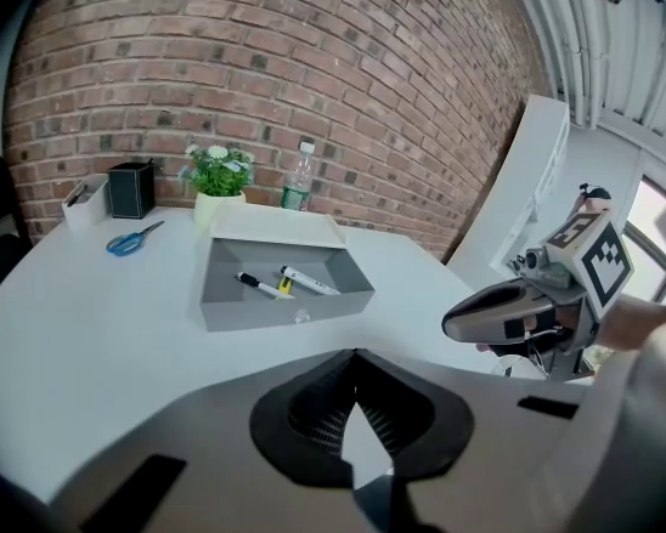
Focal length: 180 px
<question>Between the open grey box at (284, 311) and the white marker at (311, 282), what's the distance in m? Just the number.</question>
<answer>0.084</answer>
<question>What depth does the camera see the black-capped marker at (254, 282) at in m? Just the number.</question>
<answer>0.280</answer>
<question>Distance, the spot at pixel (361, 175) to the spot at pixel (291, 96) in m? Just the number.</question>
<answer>0.335</answer>
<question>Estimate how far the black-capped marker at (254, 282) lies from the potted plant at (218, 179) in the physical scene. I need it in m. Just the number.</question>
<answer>0.253</answer>
